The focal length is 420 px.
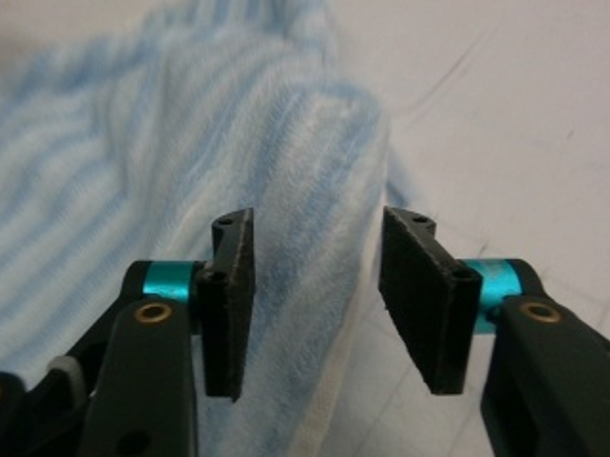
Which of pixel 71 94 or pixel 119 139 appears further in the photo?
pixel 71 94

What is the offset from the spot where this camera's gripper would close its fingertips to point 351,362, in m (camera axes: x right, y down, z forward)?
(0.012, 0.032, 0.007)

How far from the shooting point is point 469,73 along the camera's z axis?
0.638 feet

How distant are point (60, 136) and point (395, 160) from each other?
14.7 centimetres

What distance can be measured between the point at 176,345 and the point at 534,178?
0.148 metres

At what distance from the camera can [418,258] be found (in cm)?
8.5

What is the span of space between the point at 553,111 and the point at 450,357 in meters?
0.148

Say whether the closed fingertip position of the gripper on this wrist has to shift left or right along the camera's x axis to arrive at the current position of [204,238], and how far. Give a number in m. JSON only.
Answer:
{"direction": "left", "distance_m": 0.028}

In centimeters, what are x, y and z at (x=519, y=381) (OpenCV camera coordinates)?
(3.2, 2.3, 6.3)

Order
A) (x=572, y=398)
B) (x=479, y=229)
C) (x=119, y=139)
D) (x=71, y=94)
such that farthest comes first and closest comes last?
(x=71, y=94)
(x=119, y=139)
(x=479, y=229)
(x=572, y=398)

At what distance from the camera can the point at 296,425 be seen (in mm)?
95

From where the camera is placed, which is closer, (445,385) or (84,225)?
(445,385)

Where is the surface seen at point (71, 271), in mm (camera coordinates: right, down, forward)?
(-83, 15, 141)

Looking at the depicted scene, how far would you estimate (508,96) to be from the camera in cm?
18.5

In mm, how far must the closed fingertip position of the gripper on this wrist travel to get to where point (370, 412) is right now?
47

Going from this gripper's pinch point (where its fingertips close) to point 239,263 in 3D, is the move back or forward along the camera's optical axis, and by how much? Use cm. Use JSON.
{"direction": "back", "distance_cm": 3.2}

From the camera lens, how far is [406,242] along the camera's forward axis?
0.090 meters

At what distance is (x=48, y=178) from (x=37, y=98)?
5.8cm

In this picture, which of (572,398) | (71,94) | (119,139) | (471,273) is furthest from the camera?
(71,94)

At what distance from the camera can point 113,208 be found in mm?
158

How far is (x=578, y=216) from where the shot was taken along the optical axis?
14.9 centimetres

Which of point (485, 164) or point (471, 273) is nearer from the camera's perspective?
point (471, 273)

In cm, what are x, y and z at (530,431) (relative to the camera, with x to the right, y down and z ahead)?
(3.3, 3.0, 6.3)

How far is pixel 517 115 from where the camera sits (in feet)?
0.585

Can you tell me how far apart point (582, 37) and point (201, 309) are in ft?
0.745

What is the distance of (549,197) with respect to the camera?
0.154 m
